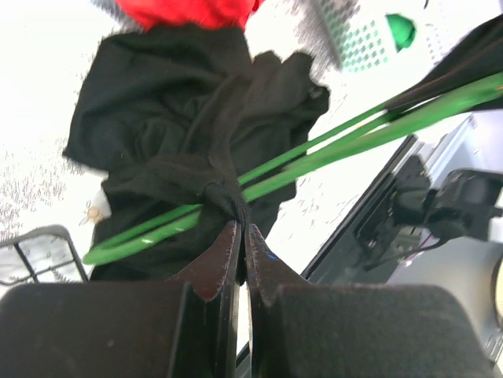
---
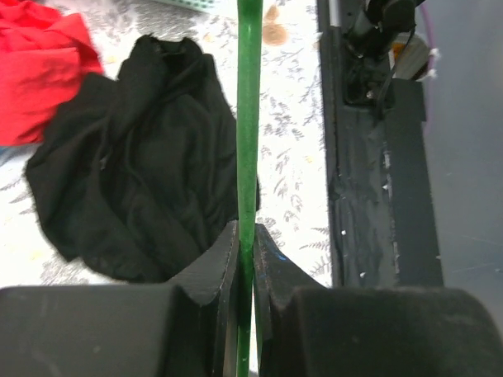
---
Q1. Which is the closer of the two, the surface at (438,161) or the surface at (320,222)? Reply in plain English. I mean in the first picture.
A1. Going with the surface at (320,222).

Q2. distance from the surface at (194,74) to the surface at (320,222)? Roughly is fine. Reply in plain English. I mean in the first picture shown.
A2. Straight line: 253 mm.

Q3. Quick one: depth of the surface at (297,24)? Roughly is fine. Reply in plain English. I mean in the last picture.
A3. Its depth is about 465 mm.

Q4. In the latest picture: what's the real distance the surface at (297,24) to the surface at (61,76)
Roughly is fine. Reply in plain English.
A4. About 319 mm apart.

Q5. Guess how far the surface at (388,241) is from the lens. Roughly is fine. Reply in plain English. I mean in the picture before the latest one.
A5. 487 mm, roughly.

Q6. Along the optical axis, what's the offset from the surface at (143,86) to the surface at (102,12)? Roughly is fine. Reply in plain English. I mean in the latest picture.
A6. Estimated 109 mm.

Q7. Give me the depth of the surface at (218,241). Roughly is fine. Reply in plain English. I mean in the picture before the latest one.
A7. 112 mm.

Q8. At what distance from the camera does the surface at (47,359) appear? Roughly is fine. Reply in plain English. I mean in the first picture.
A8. Approximately 29 mm.

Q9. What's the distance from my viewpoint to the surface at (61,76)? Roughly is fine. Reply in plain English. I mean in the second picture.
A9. That's 353 mm.

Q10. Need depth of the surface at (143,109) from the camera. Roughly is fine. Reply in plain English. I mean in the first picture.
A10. The surface at (143,109) sits about 284 mm away.

